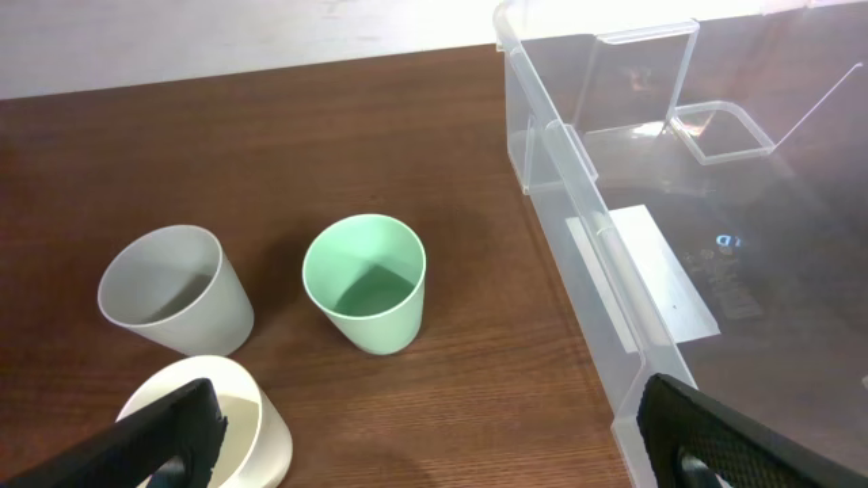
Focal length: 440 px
<question>Where is the mint cup seen at (362, 269) left-right relative to the gripper fingers, and how far in centimetres?</question>
<answer>left: 5.4</answer>
<question>How much reach is still needed along the approach axis to get level with the mint cup seen at (362, 269) in centimetres? Digits only.</question>
<answer>21.9</answer>
